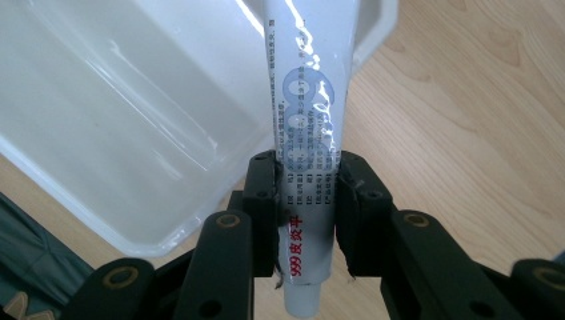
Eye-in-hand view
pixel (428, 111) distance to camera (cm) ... 25.3
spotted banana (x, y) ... no spotted banana in this image
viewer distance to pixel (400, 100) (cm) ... 25.2
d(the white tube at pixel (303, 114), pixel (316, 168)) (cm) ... 1.7
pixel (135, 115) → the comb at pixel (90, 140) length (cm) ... not found
